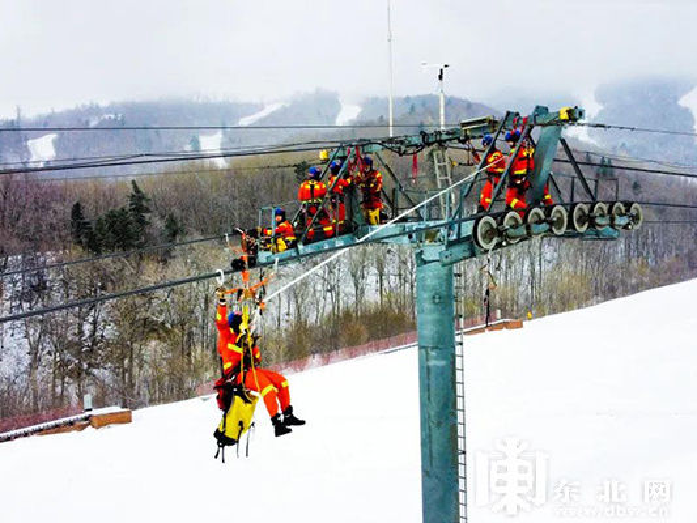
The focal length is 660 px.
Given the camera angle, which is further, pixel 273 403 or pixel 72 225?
pixel 72 225

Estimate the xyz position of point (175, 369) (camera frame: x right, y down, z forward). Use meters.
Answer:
(-12.77, 7.99, 49.16)

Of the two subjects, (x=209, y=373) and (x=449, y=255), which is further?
(x=209, y=373)

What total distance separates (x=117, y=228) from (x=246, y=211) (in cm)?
1453

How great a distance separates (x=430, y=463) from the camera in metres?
11.4

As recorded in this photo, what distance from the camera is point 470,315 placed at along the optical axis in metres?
62.7

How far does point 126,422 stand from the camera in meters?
28.8

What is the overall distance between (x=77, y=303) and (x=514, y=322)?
37406mm

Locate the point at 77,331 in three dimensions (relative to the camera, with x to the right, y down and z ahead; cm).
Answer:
(-1980, 512, 4873)

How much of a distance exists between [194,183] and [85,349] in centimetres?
2399

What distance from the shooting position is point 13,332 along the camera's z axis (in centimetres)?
4875

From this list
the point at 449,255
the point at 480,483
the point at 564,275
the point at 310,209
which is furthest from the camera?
the point at 564,275

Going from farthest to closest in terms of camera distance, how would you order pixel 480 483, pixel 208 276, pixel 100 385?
1. pixel 100 385
2. pixel 480 483
3. pixel 208 276

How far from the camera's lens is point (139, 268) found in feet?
166

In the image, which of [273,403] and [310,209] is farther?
[310,209]

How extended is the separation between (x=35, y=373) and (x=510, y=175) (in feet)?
143

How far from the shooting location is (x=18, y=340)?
5035 centimetres

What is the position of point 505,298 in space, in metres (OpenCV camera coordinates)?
(15.74, 3.74, 65.96)

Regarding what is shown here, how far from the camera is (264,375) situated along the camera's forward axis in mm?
8357

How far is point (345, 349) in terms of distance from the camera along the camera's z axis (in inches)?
2168

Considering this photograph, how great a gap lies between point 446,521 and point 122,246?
4572cm

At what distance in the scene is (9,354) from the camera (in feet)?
161

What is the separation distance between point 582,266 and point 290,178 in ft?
115
